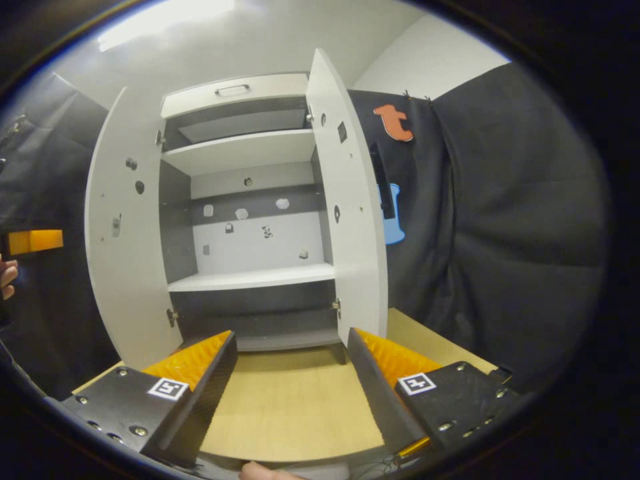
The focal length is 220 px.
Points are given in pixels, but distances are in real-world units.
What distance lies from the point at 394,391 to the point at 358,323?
1.069 ft

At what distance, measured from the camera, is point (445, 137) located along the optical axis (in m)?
0.846

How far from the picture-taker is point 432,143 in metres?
0.849

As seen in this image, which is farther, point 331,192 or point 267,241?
point 267,241

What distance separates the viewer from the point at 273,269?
0.730 meters

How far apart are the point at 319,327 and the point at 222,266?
44.1cm

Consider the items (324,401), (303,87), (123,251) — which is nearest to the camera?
(123,251)

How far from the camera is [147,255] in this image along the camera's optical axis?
0.384 meters

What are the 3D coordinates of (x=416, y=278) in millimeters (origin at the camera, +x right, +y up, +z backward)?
(473, -204, -947)

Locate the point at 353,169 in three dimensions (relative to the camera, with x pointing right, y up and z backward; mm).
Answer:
(56, 128, -321)

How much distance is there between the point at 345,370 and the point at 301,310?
33.7cm

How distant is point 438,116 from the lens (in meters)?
0.841

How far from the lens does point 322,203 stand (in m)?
0.672

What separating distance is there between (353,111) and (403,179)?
26.99 inches

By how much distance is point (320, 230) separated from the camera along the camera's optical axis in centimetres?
79.2

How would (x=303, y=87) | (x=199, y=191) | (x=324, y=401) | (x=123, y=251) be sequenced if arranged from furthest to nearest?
(x=199, y=191) → (x=303, y=87) → (x=324, y=401) → (x=123, y=251)

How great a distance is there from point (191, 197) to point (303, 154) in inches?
18.35

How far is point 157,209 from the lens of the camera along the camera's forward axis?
0.444 metres

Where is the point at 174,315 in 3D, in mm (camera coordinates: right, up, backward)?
(-394, -239, -451)

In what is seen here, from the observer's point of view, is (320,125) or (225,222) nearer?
(320,125)

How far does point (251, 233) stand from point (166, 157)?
0.437 meters

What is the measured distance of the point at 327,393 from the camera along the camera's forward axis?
1.323 ft

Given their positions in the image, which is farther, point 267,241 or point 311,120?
point 267,241
